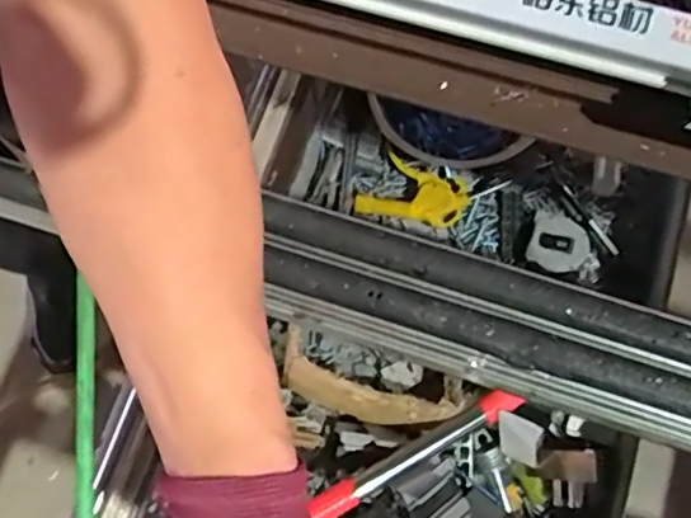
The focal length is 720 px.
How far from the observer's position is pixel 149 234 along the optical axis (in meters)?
0.300

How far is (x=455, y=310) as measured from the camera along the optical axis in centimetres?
43.7

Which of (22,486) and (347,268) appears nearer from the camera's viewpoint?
(347,268)

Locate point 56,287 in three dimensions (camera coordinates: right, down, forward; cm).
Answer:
(-48.4, 4.8, 120.4)

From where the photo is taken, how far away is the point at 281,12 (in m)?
0.405

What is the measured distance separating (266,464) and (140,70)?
0.173 meters

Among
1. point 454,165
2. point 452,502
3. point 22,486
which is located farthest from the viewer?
point 22,486

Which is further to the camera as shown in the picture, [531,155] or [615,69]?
[531,155]

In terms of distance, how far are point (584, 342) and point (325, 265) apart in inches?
6.50

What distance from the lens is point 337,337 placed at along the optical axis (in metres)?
0.713

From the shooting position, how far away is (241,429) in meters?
0.306

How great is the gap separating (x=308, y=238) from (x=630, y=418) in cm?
24.0

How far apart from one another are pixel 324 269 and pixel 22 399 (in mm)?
1012

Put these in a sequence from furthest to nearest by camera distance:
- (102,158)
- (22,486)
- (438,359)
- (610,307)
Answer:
(22,486) → (438,359) → (610,307) → (102,158)

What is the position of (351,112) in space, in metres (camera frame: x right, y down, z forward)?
(0.007, -0.169, 0.827)

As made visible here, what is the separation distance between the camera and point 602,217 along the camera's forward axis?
2.721ft

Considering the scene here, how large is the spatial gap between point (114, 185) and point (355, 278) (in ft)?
0.594

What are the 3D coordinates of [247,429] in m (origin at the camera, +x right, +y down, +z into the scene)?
(-0.042, 0.073, 0.307)

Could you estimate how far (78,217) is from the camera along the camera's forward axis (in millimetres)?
309

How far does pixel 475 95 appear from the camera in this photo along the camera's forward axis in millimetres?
401

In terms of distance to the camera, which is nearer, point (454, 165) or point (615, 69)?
point (615, 69)

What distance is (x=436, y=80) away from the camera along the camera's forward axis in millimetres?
401

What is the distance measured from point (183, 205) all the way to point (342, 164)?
52.3cm
